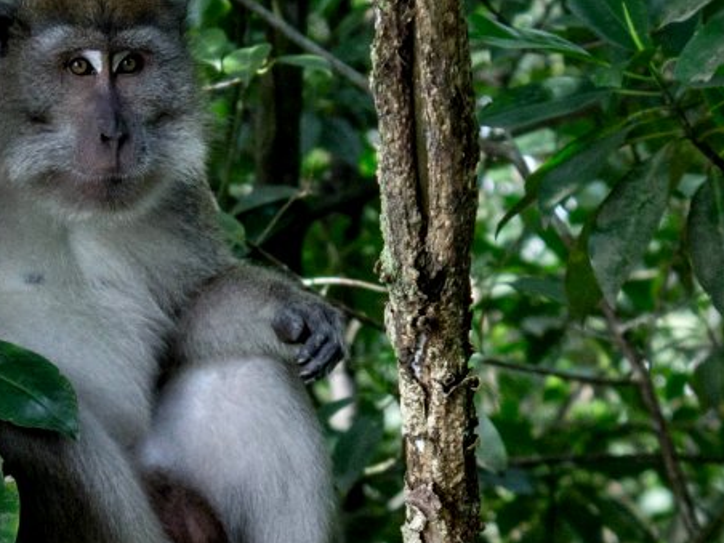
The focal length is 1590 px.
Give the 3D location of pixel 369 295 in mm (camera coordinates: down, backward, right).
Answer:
(95, -6287, 28)

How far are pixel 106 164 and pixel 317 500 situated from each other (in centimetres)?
112

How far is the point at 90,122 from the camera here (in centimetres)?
447

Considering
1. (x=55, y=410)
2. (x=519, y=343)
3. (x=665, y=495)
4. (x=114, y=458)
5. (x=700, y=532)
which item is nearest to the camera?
(x=55, y=410)

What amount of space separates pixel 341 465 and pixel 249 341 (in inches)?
29.5

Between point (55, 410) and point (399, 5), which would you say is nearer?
point (399, 5)

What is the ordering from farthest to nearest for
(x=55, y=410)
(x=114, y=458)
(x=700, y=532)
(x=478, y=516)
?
1. (x=700, y=532)
2. (x=114, y=458)
3. (x=55, y=410)
4. (x=478, y=516)

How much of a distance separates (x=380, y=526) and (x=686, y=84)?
2442 millimetres

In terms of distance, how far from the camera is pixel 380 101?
7.27 feet

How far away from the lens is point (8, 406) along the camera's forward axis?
3.51 metres

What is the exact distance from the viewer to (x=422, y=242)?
2.30 m

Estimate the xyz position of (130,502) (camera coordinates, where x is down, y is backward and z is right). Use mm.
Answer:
(607, -4150, -609)

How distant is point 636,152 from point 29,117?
6.61 feet

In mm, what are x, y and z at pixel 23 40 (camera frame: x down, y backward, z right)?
(-670, -4586, -982)

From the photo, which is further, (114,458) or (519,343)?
(519,343)

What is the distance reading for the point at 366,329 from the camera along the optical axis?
637 centimetres

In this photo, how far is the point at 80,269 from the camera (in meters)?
4.69

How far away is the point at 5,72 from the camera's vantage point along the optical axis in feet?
15.0

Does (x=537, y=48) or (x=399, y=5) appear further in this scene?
(x=537, y=48)

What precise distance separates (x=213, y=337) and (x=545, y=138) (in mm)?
1827

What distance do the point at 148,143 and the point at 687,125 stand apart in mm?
1515

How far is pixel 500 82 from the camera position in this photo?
6881mm

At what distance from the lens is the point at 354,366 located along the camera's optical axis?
6307 mm
